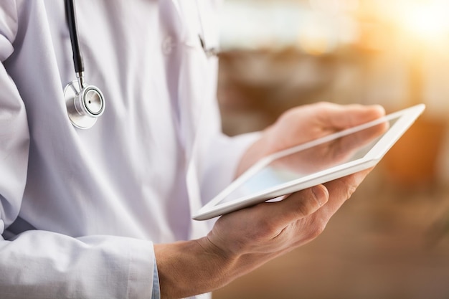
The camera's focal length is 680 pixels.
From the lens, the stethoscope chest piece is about 59 cm away.
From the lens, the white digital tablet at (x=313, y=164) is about 68 cm away.
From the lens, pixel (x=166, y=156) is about 69 cm away.
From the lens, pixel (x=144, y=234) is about 68 cm away.
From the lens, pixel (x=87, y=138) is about 62 cm away.
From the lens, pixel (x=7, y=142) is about 57 cm away.
